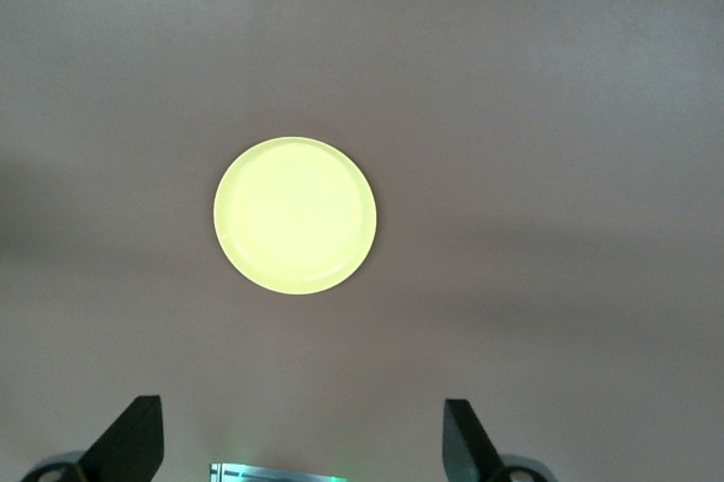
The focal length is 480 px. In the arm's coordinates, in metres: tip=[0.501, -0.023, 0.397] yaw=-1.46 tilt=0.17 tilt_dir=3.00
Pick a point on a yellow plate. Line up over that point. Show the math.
Yellow plate: at (294, 207)
Where the gripper would land: (341, 194)
Offset right in the image ≈ -0.054 m
Offset up in the image ≈ -0.016 m
Image right, in the arm's axes = (cos(yaw), sin(yaw)) = (cos(-1.46), sin(-1.46)) = (0.111, -0.994)
Image up, in the arm's axes = (-sin(yaw), cos(yaw)) = (0.994, 0.111)
Move = offset right * image right + offset up * image up = -0.054 * (0.111, -0.994) + (-0.016) * (0.994, 0.111) = (-0.022, 0.052) m
Target = tip + move = (0.501, -0.023) + (-0.022, 0.052) = (0.479, 0.029) m
Distance to move = sqrt((-0.022)^2 + 0.052^2) = 0.056 m
Lined up already (within 0.02 m)? 0.056 >= 0.02, so no
